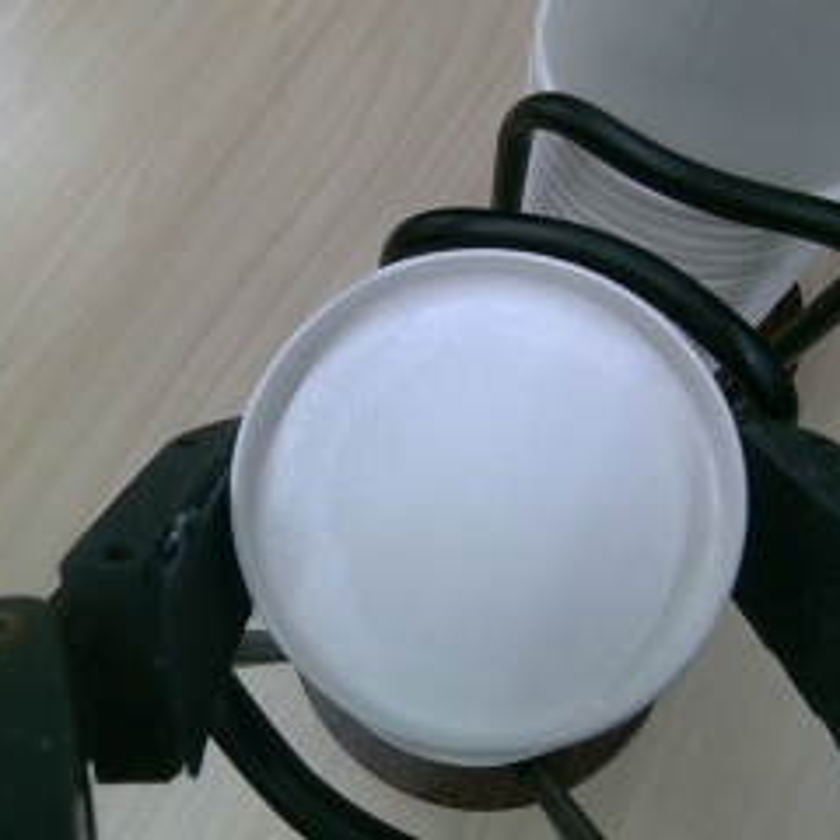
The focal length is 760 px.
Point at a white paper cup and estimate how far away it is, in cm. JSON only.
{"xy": [488, 474], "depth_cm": 8.1}
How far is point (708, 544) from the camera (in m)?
0.08
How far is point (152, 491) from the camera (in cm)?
8.2
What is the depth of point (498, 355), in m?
0.08
